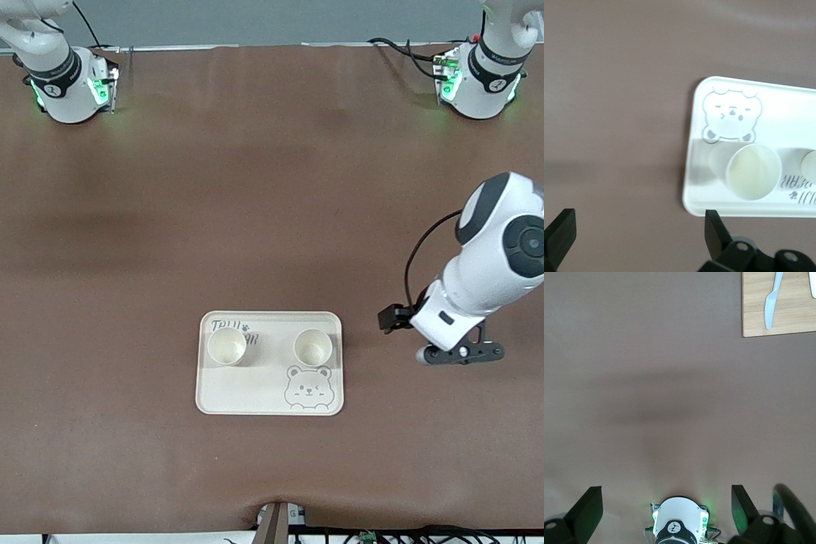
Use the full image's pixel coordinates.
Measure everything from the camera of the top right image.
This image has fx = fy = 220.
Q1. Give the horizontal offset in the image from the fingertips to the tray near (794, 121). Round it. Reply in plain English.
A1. The lateral shift required before the jaws line up with the tray near (794, 121) is 25 centimeters right.

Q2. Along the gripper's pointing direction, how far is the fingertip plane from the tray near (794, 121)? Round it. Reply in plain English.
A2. Counting only the direction the gripper points, the tray near (794, 121) is ahead of the jaw tips by 21 centimeters.

